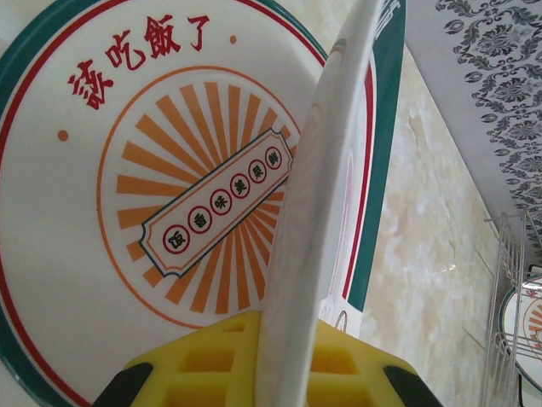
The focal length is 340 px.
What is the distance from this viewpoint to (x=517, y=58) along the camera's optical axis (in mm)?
301

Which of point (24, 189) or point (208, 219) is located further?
point (208, 219)

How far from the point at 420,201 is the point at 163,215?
279 millimetres

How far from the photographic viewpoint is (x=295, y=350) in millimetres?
55

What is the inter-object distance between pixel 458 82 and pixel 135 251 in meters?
0.35

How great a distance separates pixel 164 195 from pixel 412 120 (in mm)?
274

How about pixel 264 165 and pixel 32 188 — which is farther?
pixel 264 165

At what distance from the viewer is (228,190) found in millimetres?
162

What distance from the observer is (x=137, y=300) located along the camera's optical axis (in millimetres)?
130

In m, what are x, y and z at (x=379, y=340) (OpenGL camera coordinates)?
(0.090, -0.114, -0.277)

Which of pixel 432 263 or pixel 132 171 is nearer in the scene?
pixel 132 171

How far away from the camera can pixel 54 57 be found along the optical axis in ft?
0.35

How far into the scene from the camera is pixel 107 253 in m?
0.12

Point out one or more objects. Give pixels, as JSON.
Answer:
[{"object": "round plate", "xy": [314, 212]}]

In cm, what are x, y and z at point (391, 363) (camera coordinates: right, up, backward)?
(2.3, -3.1, -6.5)

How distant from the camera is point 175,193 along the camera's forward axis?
143 mm

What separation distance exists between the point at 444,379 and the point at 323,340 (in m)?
0.38

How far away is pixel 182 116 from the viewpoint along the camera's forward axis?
14.6cm
